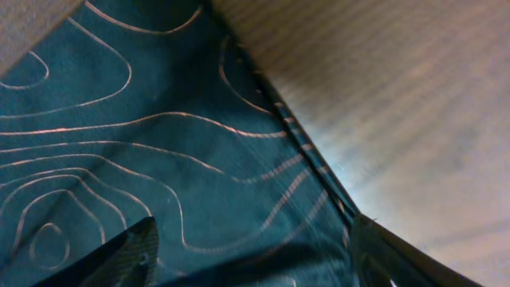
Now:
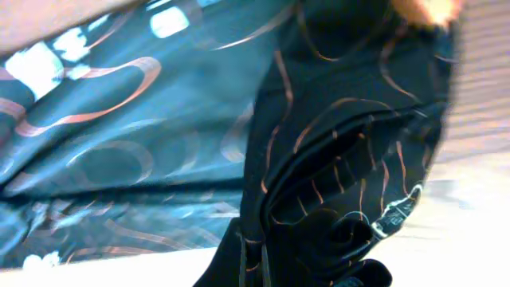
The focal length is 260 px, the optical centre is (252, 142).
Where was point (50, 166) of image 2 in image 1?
out of view
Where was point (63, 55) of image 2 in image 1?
out of view
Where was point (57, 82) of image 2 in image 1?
out of view
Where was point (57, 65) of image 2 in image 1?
out of view
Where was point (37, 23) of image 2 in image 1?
out of view
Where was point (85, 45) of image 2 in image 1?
out of view
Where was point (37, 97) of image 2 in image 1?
out of view
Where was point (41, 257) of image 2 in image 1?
out of view
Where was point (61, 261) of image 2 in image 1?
out of view
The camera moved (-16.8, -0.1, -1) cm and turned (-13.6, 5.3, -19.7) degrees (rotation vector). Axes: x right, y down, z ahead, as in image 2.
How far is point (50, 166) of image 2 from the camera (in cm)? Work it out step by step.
Match in image 1: out of view, so can't triangulate
Depth ≈ 18.5 cm
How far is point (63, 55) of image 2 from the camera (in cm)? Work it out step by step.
Match in image 1: out of view, so can't triangulate
Depth ≈ 14.4 cm
